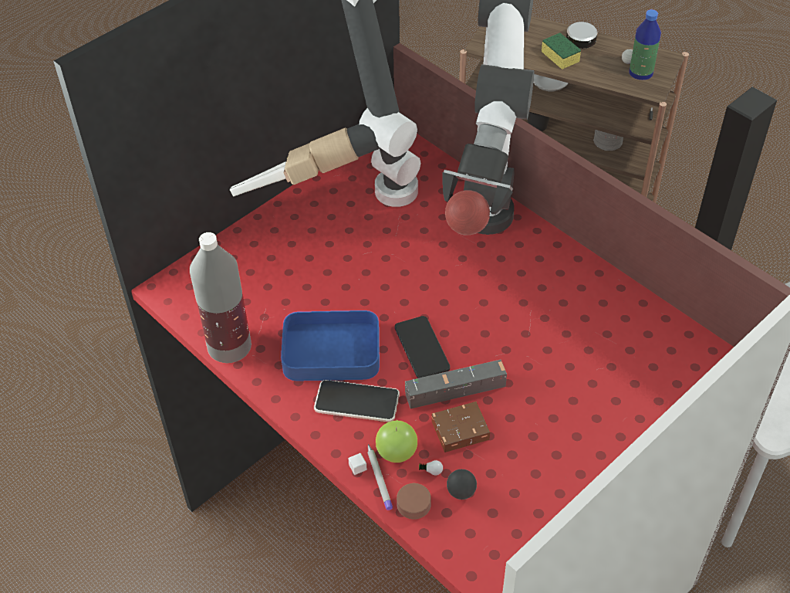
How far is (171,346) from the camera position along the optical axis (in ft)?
8.550

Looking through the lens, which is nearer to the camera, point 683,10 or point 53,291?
point 53,291

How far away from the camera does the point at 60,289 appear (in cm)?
360.2

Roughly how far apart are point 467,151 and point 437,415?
49.2 cm

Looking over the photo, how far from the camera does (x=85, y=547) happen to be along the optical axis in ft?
9.899

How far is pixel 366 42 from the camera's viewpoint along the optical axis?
81.20 inches

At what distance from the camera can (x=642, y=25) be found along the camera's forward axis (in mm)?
3036

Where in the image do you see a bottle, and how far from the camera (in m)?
[220,301], 2.130 m

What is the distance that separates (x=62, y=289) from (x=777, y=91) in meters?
2.591

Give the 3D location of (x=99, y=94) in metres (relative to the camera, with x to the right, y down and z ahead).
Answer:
(-0.525, -0.358, 2.041)

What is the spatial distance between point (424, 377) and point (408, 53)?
2.581 ft

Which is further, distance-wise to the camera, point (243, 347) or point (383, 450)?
point (243, 347)

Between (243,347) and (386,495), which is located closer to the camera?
(386,495)

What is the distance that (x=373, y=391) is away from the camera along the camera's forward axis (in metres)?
2.211

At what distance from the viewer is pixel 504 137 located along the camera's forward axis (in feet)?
6.862

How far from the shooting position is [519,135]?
2.414m

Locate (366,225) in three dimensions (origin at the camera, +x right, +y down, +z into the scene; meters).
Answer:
(-0.061, -0.154, 2.509)

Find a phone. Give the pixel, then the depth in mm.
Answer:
[356,401], 2197 mm

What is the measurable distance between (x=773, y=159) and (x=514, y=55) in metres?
2.110
